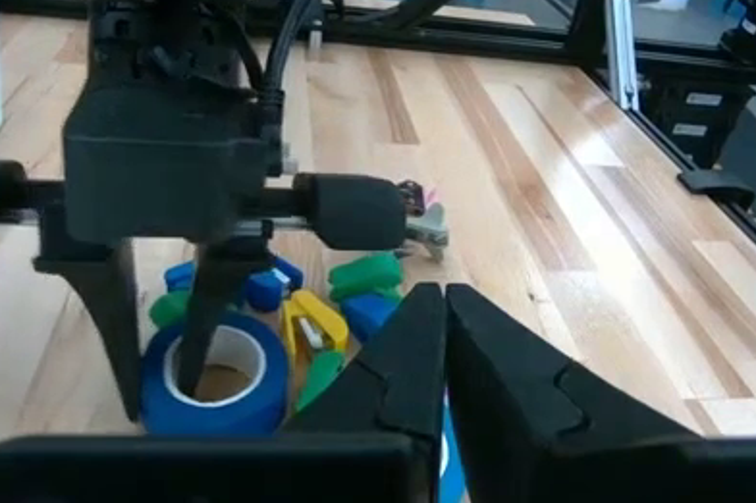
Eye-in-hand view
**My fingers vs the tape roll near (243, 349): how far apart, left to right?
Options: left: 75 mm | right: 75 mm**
left: 75 mm

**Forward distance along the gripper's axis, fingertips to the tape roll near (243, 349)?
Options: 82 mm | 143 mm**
143 mm

